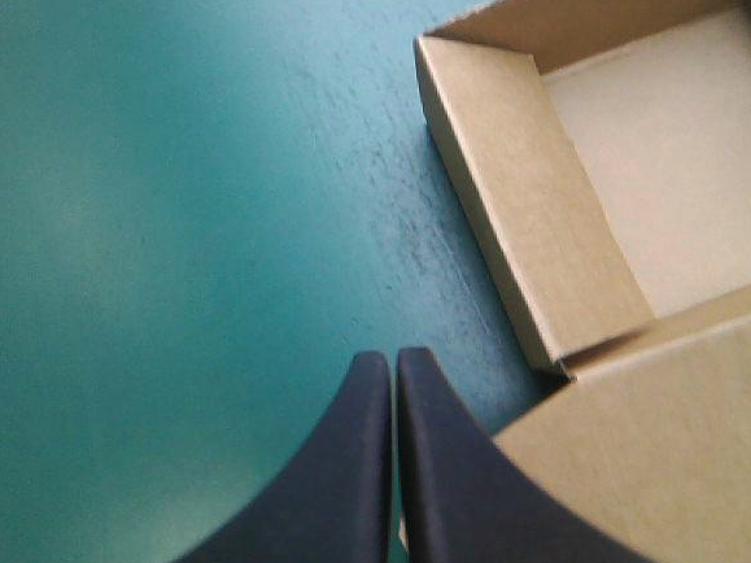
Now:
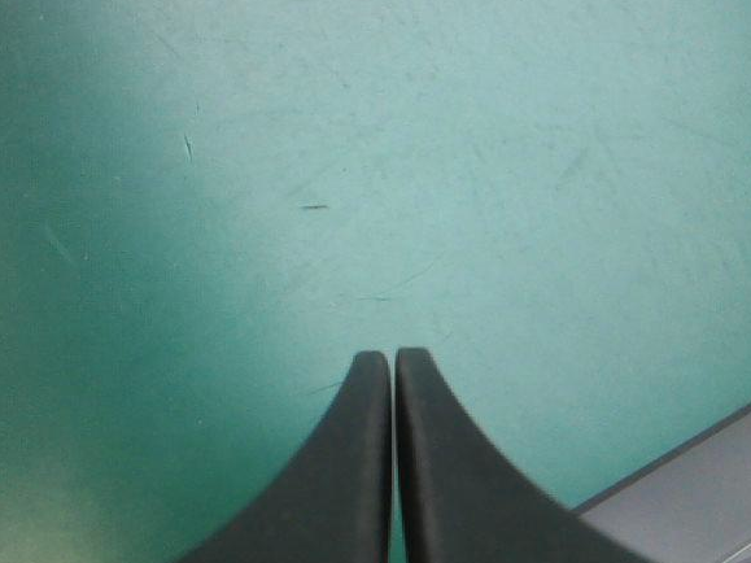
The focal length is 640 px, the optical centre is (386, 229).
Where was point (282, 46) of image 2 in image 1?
hidden
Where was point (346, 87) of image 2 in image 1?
hidden
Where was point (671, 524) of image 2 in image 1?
out of view
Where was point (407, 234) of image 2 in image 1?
out of view
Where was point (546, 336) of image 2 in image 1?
out of view
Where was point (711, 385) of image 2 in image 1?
out of view
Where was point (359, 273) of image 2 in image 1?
out of view
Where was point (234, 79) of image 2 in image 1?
hidden
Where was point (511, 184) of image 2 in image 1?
out of view
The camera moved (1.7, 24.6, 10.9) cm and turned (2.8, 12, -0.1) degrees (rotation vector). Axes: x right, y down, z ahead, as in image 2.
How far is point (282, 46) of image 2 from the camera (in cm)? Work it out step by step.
Same point in image 1: hidden, so can't triangulate
Depth ~ 27.9 cm
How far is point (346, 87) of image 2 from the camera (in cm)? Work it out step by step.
Same point in image 1: hidden, so can't triangulate
Depth ~ 27.7 cm
